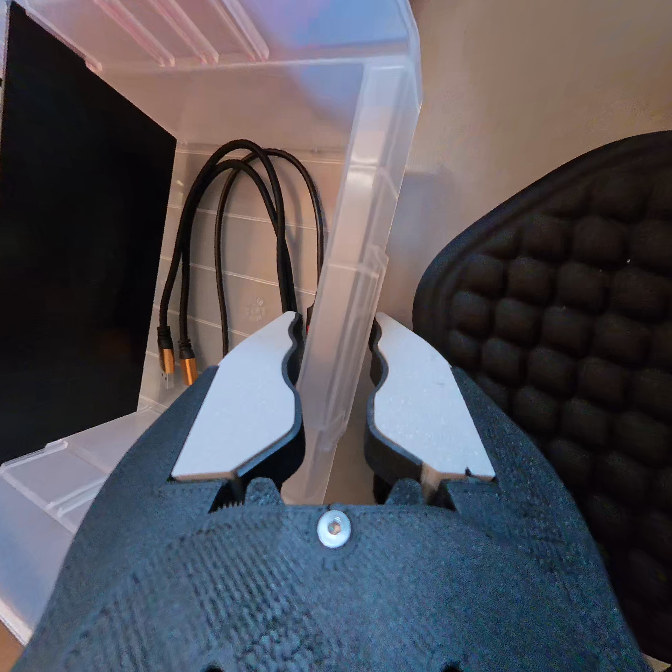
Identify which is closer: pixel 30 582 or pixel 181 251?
pixel 30 582

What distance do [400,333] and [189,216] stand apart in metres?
0.153

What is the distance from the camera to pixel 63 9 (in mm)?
105

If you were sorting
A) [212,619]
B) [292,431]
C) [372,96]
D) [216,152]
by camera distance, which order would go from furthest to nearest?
1. [216,152]
2. [372,96]
3. [292,431]
4. [212,619]

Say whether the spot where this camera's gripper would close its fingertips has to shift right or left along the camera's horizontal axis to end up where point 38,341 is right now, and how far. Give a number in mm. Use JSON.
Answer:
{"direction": "left", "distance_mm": 143}

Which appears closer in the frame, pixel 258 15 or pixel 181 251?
pixel 258 15

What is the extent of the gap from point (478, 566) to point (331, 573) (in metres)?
0.024

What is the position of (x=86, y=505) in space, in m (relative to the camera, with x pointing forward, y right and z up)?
(0.135, -0.119, -0.081)

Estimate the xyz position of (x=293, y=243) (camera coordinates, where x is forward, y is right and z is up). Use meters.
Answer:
(0.160, -0.024, 0.053)

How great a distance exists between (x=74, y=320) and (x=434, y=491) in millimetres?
186

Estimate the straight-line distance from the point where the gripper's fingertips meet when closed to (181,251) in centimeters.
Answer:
11.2

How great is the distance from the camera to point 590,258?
99 millimetres

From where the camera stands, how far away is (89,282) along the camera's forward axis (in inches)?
5.91

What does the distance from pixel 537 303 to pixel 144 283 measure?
8.41 inches

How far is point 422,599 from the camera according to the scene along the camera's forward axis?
0.138 feet

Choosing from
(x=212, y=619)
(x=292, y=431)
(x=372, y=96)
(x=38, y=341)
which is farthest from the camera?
(x=38, y=341)

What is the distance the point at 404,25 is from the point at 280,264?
98 millimetres

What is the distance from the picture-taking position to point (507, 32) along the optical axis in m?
0.119

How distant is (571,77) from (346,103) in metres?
0.090

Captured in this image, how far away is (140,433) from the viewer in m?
0.186

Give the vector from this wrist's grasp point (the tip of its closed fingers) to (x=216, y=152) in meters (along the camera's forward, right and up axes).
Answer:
(0.017, -0.068, 0.096)

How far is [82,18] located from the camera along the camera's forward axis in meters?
0.106

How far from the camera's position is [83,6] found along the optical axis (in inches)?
3.97

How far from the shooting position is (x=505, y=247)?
0.355 ft

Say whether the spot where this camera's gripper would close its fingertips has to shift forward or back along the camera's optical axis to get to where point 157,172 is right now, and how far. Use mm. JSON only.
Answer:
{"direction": "forward", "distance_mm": 27}

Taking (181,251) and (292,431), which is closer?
(292,431)

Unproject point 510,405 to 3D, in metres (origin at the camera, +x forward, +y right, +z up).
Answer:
(0.110, 0.068, -0.027)
